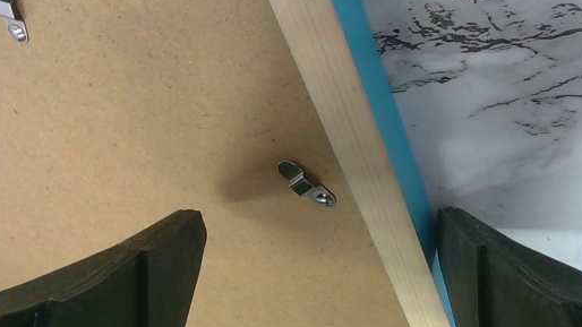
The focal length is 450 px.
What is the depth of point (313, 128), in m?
0.137
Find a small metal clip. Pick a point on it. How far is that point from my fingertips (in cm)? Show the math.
Where the fingertips would meet: pixel (318, 218), depth ≈ 14.9 cm
Small metal clip: pixel (290, 169), depth ≈ 14.7 cm
Forward = object depth - fingertip depth = 14.7 - 14.9 = -0.2 cm
Right of the fingertips ≈ -0.9 cm
Down from the fingertips ≈ -1.7 cm
Straight-line distance = √(forward² + right² + down²) = √((-0.2)² + (-0.9)² + (-1.7)²) = 1.9 cm
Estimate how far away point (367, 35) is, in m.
0.118
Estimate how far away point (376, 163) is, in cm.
12.4
